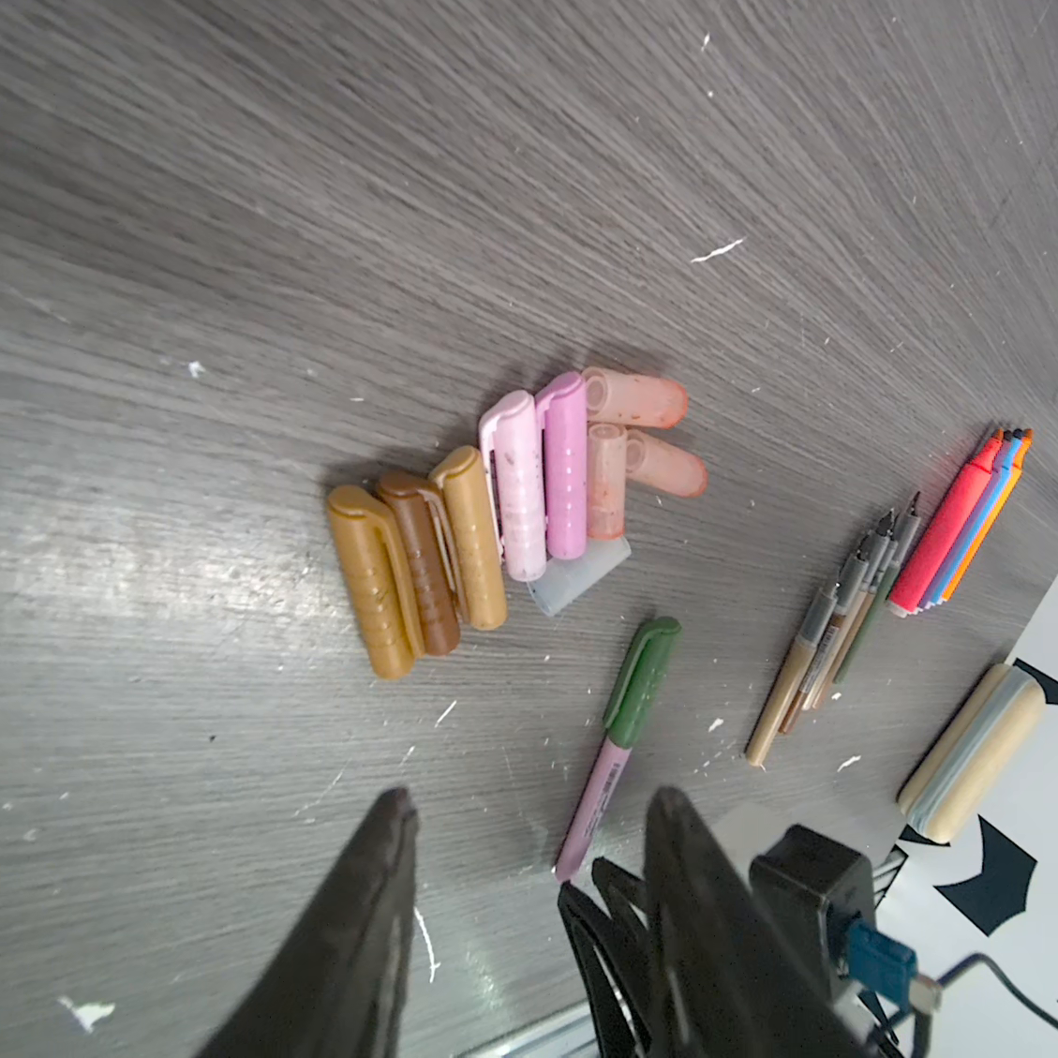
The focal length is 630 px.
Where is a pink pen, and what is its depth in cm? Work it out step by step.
Position in the image: (513, 423)
Opposite edges: (506, 394), (518, 580)
Size in the image = sqrt((518 - 506)^2 + (580 - 394)^2) = 186 px
Physical size: about 5.7 cm
Depth = focal length * physical size / size in the image = 630 * 5.7 / 186 = 19.3 cm
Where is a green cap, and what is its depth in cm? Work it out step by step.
Position in the image: (649, 653)
Opposite edges: (613, 742), (665, 617)
Size in the image = sqrt((665 - 613)^2 + (742 - 617)^2) = 135 px
Physical size: about 5.8 cm
Depth = focal length * physical size / size in the image = 630 * 5.8 / 135 = 27.1 cm
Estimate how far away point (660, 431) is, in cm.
22.9
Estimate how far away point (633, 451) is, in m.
0.208
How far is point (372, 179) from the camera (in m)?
0.143
